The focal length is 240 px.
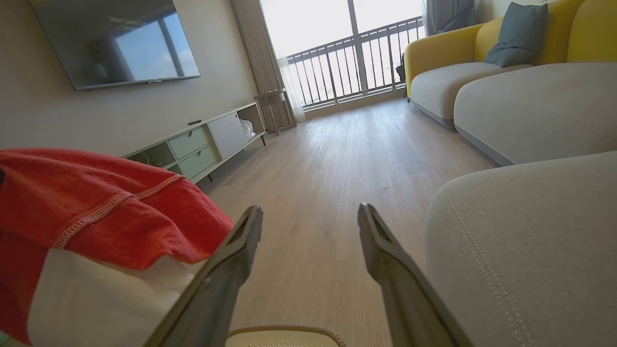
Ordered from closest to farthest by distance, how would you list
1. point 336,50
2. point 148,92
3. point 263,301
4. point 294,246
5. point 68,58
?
point 263,301 < point 294,246 < point 68,58 < point 148,92 < point 336,50

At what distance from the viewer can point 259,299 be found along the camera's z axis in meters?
0.755

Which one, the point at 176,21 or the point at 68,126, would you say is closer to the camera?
the point at 68,126

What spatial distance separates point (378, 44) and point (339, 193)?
2683 mm

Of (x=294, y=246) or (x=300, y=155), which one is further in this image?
(x=300, y=155)

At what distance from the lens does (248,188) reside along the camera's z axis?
1.650 meters

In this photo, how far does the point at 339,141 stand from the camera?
6.751 feet

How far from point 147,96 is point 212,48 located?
1129 millimetres

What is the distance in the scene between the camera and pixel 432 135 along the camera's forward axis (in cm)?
161.2

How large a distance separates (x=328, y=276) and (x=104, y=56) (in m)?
1.750

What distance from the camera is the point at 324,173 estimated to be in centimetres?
153.0

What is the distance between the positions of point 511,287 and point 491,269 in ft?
0.100

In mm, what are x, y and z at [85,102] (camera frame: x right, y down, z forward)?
(-1274, -406, 1308)

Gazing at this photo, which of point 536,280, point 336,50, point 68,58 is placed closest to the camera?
point 536,280

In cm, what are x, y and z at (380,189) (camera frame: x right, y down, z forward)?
(35.2, 8.1, 116.5)

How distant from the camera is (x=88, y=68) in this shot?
4.181ft

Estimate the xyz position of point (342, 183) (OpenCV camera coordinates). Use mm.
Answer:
(194, 58, 1331)

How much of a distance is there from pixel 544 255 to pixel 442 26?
3312mm

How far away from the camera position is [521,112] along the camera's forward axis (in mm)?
799

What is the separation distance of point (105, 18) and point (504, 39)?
2464 mm

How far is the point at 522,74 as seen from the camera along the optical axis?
1006 millimetres

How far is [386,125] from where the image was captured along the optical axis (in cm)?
213.0

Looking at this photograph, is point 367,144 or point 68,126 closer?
point 68,126
